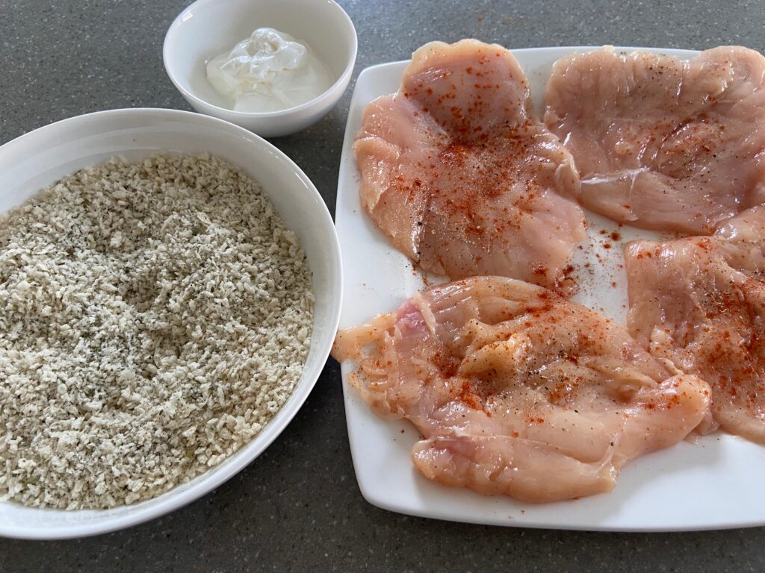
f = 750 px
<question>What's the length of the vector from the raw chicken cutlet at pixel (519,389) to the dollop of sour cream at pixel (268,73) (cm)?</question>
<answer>Approximately 23.4 cm</answer>
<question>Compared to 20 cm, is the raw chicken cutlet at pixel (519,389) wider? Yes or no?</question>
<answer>No</answer>
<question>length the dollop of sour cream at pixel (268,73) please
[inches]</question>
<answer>Approximately 2.9 in</answer>
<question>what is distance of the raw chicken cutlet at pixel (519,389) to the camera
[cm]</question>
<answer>Approximately 37.7 cm</answer>
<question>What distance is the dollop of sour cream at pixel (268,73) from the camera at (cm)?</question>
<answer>Approximately 44.6 cm</answer>
